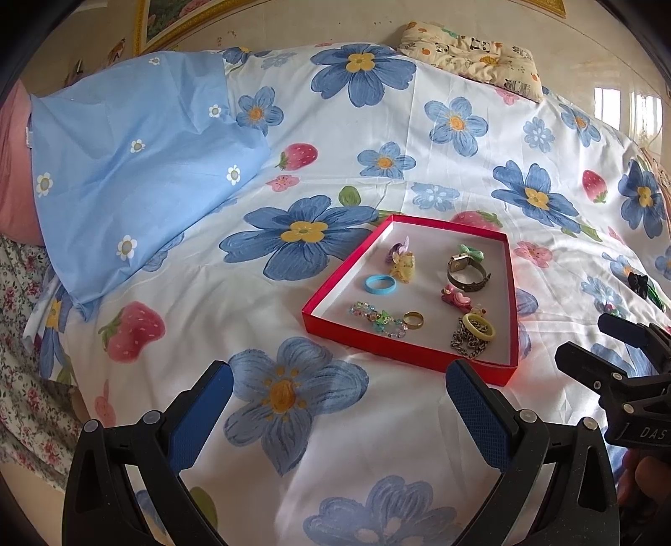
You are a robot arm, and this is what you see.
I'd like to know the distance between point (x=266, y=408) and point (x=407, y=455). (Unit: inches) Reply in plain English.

The vector from point (x=266, y=408) to point (x=407, y=455) has a length of 4.9 in.

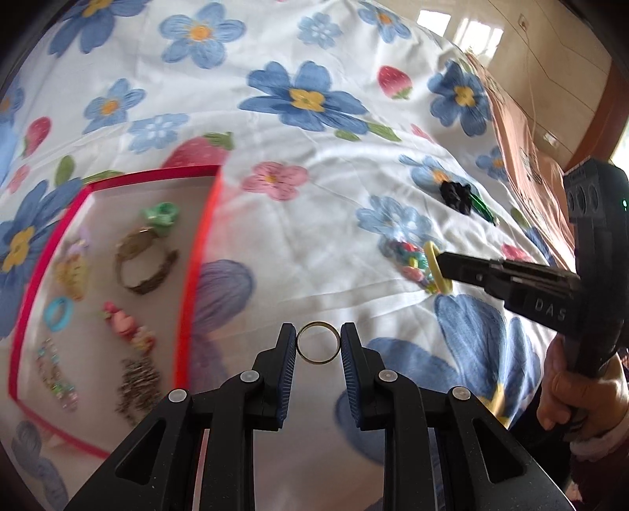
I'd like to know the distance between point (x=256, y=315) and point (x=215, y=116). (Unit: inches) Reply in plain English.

The vector from point (x=256, y=315) to point (x=215, y=116) has a length of 14.8 in.

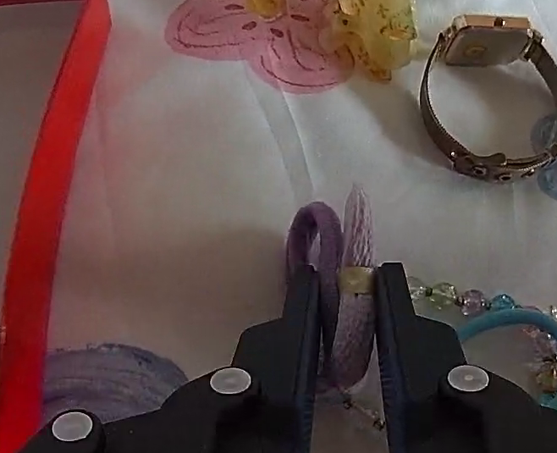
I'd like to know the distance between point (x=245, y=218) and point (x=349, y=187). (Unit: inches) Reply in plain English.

The vector from point (x=245, y=218) to point (x=349, y=187) has a length of 1.2 in.

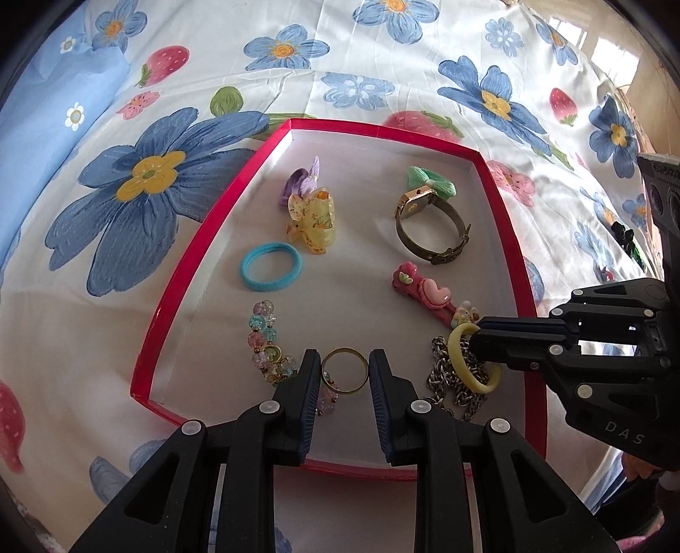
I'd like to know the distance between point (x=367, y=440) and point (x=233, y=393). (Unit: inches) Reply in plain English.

The vector from point (x=367, y=440) to point (x=233, y=393) has a length of 2.9 in.

